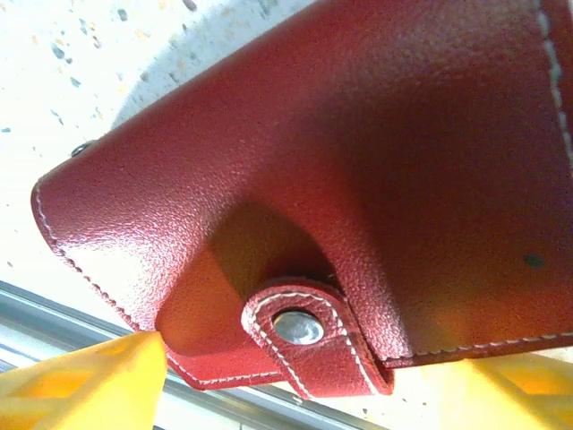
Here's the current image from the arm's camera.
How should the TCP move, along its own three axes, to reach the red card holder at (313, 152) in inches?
Right 0.1 in; up 2.2 in; back 0.4 in
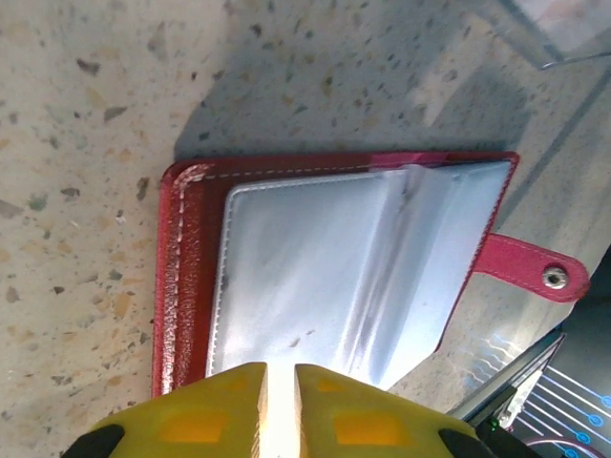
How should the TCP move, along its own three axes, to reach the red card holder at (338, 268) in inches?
Right 0.6 in; up 0.4 in; forward 1.3 in
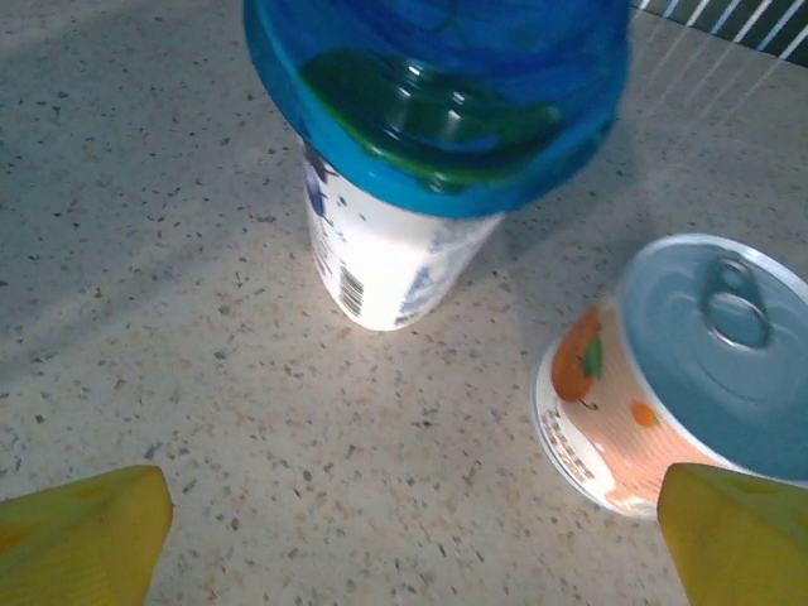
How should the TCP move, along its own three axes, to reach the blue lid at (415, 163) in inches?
Right 0.0 in; up 2.2 in; forward 1.1 in
